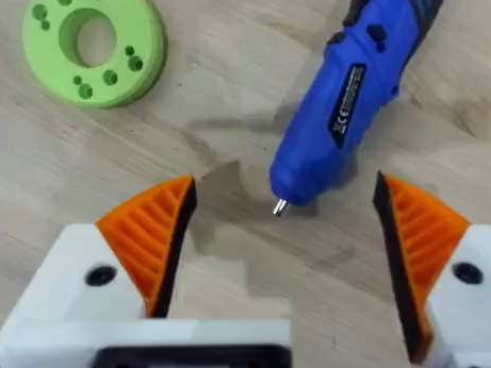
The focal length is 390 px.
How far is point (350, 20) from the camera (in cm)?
23.8
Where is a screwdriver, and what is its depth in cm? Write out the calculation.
Location: (370, 50)
Endpoints: (315, 77), (379, 108)
Size in the image = sqrt((379 - 315)^2 + (108 - 77)^2) = 71 px
Actual size ≈ 4.4 cm
Distance from the camera = focal length * actual size / size in the image = 390 * 4.4 / 71 = 24.2 cm
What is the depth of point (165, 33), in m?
0.271
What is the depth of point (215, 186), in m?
0.282
